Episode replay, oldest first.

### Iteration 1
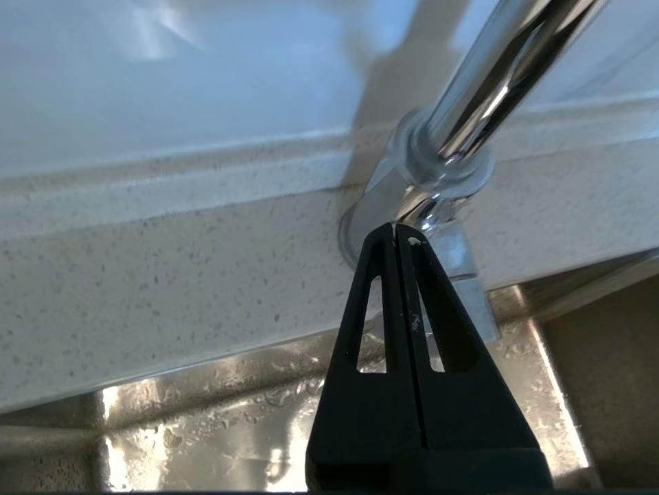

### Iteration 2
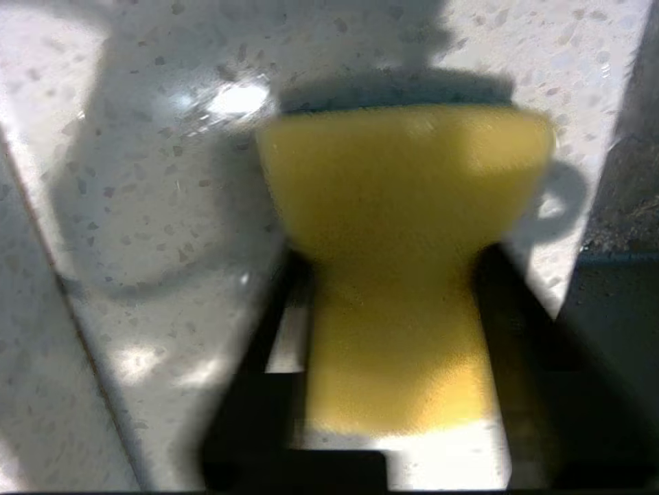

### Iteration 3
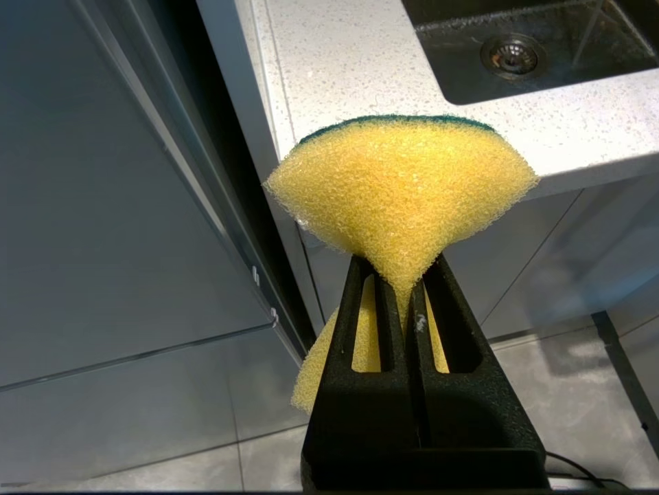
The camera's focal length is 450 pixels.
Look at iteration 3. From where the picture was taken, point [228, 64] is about 24cm away.
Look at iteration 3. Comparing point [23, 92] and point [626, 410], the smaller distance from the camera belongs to point [23, 92].

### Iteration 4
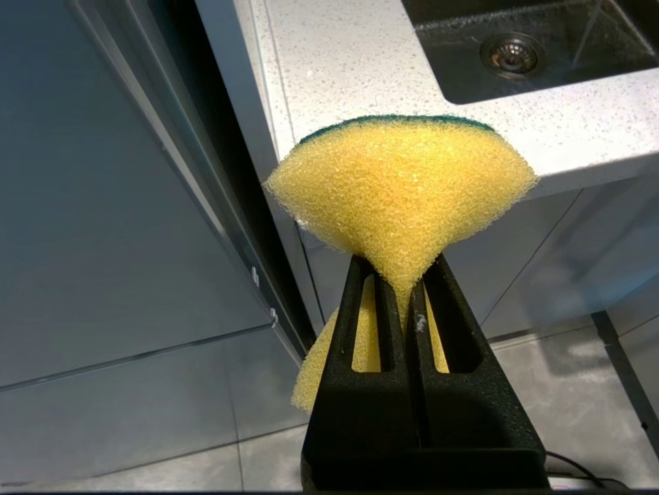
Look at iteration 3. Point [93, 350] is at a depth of 37cm.
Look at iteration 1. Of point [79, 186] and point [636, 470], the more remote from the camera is point [636, 470].
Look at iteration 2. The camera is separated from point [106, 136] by 13cm.
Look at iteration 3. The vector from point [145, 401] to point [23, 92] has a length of 47cm.
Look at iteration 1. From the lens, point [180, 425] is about 45cm away.
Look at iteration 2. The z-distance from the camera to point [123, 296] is 16cm.
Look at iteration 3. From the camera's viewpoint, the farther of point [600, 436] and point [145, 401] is point [600, 436].
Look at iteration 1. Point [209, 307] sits 28cm from the camera.
